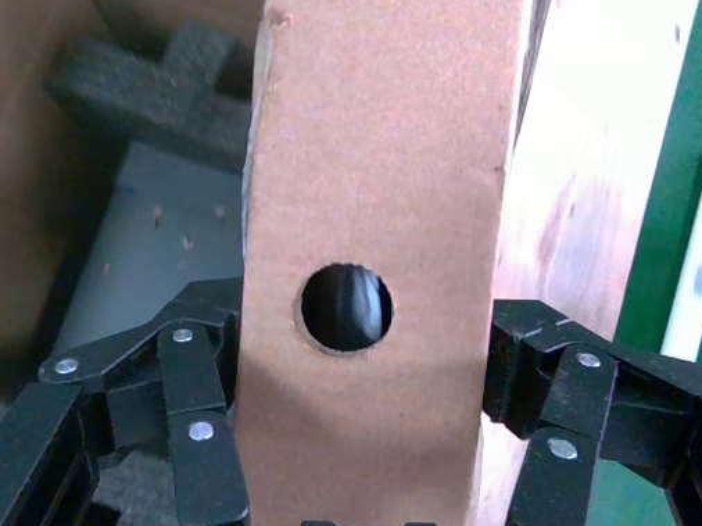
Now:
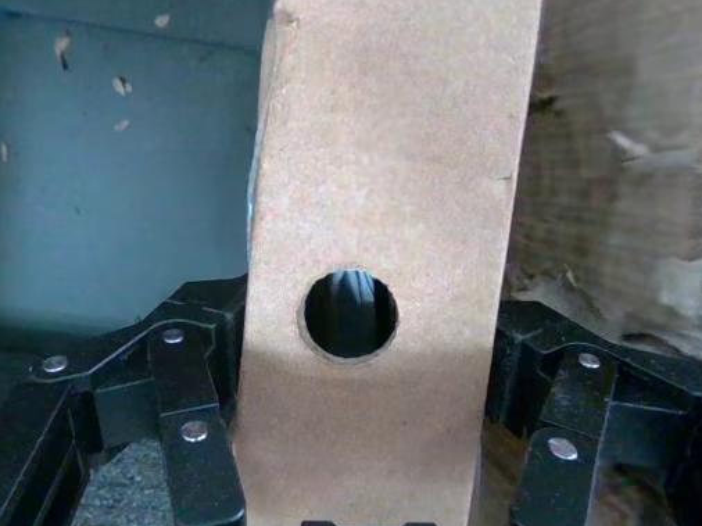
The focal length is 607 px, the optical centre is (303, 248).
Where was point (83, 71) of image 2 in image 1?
[167, 230]
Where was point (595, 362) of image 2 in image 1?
on the gripper
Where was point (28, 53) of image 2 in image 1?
[137, 214]
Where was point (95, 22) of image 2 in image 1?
[181, 205]
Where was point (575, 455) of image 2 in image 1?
on the gripper
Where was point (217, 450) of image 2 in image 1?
on the gripper
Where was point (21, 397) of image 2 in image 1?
on the gripper
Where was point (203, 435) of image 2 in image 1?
on the gripper
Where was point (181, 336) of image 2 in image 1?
on the gripper
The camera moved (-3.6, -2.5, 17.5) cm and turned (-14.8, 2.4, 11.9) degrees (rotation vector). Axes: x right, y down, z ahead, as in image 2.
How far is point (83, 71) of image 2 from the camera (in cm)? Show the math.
Match in image 1: (167, 230)
Lens distortion: small
Corrected for the turn = (167, 230) rotated by (14.8, -2.4, -11.9) degrees = (117, 102)
Disparity in x = 117 − 83 = 34 px
Pixels from centre = 117 − 303 = -186 px
Depth = (focal length × move right − pixels from centre × move ahead) / disparity = (607 × (-3.6) − (-186) × 17.5) / 34 = (-2185.2 − (-3255)) / 34 = 1069.8 / 34 = 31.5 cm
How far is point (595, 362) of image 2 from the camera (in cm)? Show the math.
Match in image 1: it moves with the camera, so can't triangulate
Estimated depth ≈ 10.8 cm
